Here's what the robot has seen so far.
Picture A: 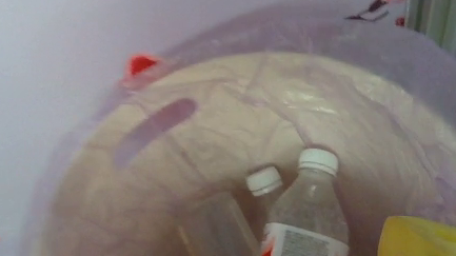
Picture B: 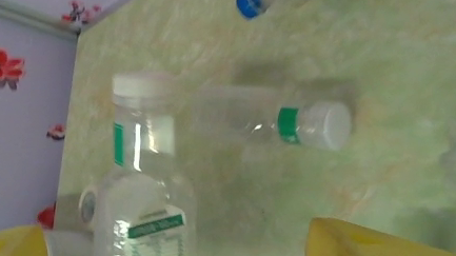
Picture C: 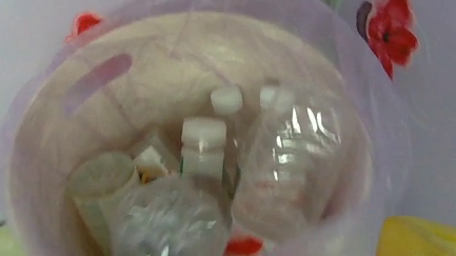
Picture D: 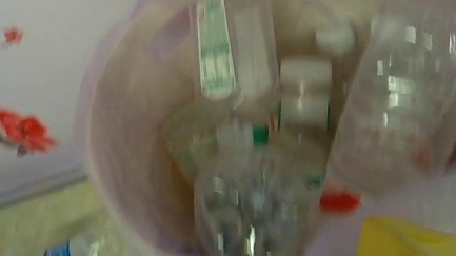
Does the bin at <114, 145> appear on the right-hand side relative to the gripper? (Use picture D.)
No
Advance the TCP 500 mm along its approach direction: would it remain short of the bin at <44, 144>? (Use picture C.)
No
